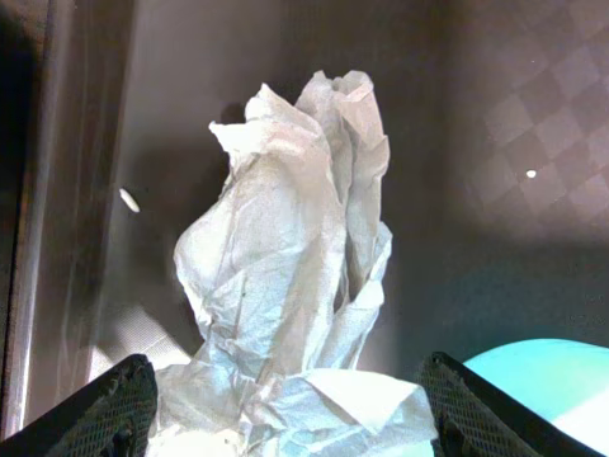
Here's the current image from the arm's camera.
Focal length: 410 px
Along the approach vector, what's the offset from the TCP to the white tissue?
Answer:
1.1cm
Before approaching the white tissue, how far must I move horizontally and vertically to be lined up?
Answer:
right: 0.1cm; up: 2.6cm
